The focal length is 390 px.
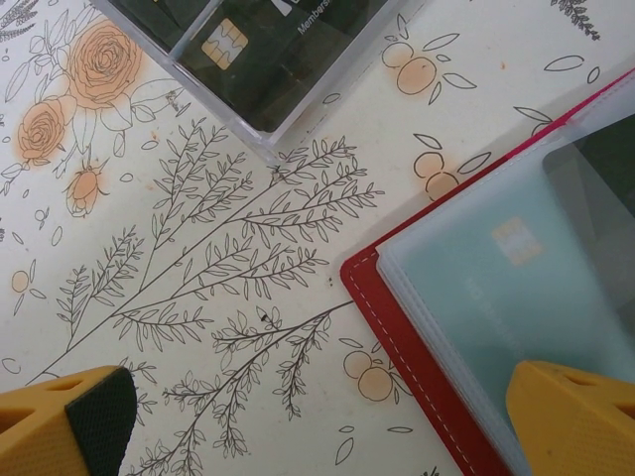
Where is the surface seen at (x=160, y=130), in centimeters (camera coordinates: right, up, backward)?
(-5.9, 4.2, -15.0)

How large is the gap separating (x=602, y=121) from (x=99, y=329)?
17.5 cm

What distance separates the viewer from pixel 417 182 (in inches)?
4.68

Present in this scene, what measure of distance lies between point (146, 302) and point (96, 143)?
70 mm

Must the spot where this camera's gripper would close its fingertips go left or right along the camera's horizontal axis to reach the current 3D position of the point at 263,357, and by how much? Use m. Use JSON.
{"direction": "left", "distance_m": 0.018}

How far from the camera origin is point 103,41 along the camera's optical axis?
164mm

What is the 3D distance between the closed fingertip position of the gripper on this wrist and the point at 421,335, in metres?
0.032

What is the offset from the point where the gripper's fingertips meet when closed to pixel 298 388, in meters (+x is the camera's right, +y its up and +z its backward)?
(-0.007, -0.012, -0.028)

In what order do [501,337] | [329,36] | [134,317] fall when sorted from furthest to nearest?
[134,317] > [329,36] > [501,337]

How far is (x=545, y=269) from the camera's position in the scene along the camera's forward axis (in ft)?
0.311

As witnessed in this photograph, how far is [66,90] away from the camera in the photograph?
0.167 metres

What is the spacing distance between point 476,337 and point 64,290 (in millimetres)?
151

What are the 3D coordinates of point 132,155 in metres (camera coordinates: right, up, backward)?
(-0.071, 0.033, -0.152)

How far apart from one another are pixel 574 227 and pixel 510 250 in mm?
15

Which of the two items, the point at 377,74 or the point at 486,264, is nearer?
the point at 486,264

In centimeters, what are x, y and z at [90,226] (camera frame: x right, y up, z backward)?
(-8.8, 0.5, -15.4)

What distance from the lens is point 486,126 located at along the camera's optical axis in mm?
115

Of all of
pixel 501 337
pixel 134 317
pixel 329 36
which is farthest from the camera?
pixel 134 317

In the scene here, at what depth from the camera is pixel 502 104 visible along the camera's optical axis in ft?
0.375

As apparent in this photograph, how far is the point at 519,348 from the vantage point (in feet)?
0.313

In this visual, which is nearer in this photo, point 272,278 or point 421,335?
point 421,335

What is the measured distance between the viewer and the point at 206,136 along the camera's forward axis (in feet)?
0.469

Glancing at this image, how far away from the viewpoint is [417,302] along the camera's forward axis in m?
0.104

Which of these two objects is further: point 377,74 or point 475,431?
point 377,74

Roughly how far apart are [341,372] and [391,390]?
0.051ft

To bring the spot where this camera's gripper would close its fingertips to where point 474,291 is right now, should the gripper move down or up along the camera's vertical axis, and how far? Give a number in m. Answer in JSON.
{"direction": "up", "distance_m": 0.021}
